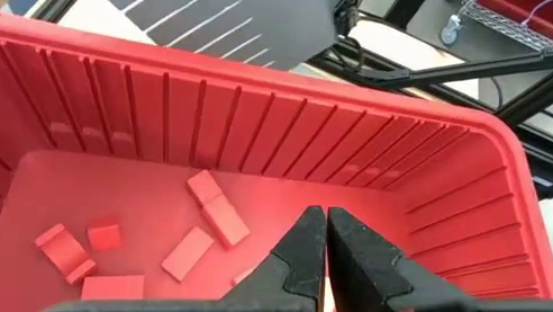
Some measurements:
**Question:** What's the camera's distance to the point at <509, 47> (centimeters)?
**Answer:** 192.3 centimeters

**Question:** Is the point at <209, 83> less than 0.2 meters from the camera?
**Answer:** No

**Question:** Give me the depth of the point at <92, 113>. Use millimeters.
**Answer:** 376 millimeters

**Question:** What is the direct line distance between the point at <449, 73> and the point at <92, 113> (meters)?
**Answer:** 0.504 meters

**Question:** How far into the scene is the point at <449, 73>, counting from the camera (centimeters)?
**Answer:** 56.4 centimeters

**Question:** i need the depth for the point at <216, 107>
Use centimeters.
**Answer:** 36.1 centimeters

